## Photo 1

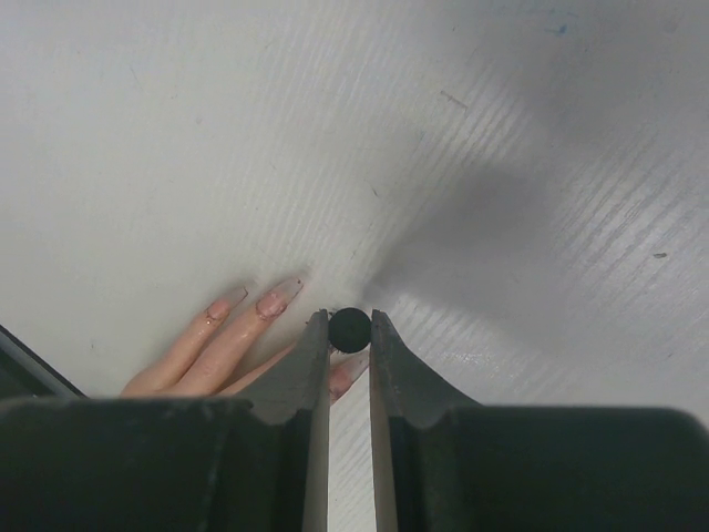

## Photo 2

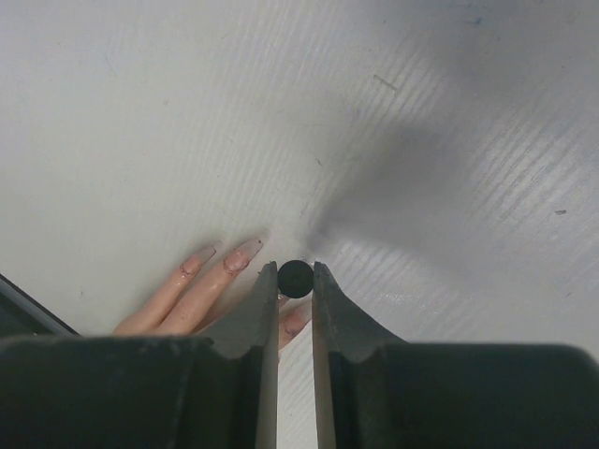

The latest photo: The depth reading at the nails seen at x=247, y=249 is 188 millimeters.
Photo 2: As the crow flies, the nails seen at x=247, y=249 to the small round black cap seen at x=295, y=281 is 57 millimeters.
